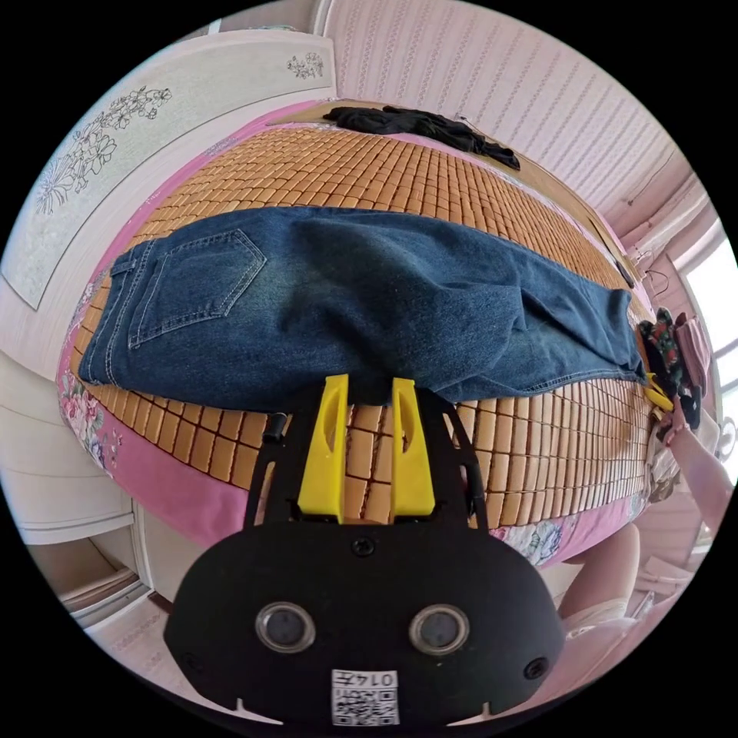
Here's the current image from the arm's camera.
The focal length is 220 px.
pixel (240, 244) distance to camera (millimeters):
177
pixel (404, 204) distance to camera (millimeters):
267
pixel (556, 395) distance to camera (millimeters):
213
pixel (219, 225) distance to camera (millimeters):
182
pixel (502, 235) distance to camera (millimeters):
283
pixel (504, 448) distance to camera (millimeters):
186
